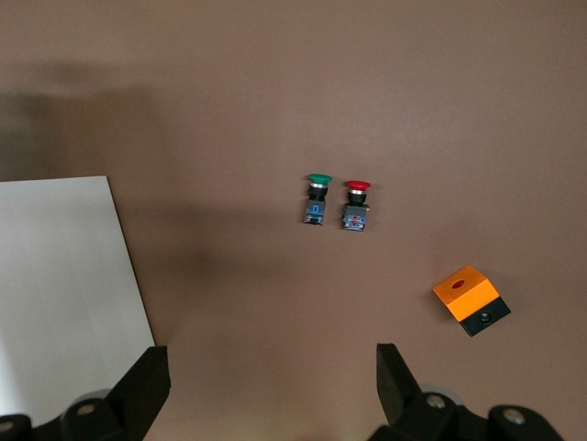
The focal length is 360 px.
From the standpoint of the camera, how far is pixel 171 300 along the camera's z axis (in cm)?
65.1

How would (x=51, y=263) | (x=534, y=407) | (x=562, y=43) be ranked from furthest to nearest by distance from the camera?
(x=534, y=407) → (x=562, y=43) → (x=51, y=263)

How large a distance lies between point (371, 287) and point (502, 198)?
0.257 metres

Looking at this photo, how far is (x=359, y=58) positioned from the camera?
0.551 meters

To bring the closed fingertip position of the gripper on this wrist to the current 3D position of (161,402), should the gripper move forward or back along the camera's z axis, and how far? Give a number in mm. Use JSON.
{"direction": "back", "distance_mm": 21}

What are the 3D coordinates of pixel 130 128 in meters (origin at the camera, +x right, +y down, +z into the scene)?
(-0.281, -0.160, 0.601)

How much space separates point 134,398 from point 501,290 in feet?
2.066

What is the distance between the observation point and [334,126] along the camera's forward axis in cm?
57.3

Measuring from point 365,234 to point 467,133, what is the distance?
22.7cm

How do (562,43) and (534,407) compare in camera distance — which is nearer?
(562,43)

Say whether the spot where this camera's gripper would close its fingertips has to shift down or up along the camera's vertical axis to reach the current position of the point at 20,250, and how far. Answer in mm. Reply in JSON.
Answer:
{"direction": "up", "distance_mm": 26}

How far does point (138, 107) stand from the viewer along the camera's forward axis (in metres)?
0.594

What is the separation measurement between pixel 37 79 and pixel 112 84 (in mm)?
134

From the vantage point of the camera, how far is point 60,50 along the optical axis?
58.8 cm

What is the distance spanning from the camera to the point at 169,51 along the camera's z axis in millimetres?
574

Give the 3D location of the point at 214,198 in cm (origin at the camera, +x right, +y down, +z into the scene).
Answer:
(-14.0, -4.0, 61.1)

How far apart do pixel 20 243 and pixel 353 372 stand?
55.0 cm

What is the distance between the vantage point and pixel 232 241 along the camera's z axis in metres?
0.622

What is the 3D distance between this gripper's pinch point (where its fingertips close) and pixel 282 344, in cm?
51.3

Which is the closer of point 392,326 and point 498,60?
point 498,60

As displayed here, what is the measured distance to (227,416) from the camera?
687 mm

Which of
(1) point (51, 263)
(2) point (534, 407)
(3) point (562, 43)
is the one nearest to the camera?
(1) point (51, 263)

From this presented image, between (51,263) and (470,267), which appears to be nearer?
(51,263)

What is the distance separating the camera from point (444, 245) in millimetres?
592

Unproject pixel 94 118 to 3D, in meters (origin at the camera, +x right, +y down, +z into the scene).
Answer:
(-0.346, -0.176, 0.603)

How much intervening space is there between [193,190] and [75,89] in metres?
0.262

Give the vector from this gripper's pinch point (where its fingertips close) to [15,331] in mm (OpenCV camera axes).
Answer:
(-302, 62, 228)
